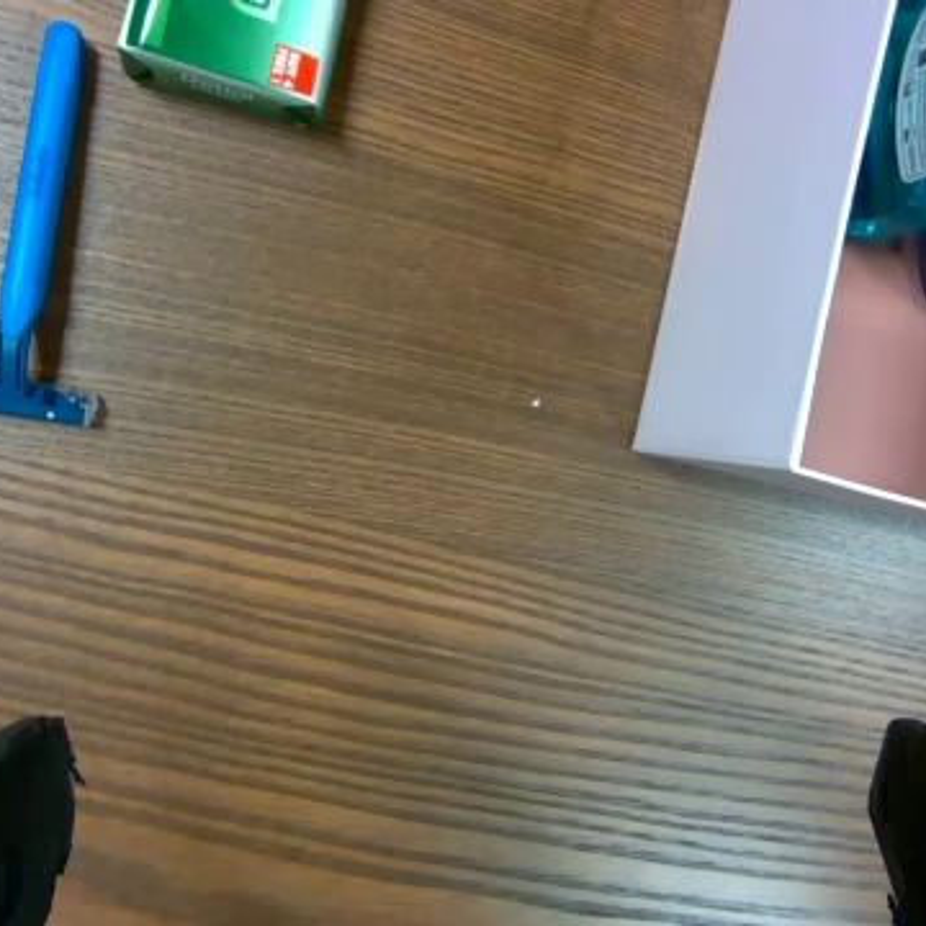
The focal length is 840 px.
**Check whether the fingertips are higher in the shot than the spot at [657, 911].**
yes

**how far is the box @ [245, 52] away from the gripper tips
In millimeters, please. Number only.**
212

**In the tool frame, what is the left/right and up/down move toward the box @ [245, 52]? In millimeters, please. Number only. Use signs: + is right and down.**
-64, -73

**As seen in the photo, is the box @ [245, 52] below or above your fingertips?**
above

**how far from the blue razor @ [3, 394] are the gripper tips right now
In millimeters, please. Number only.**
204

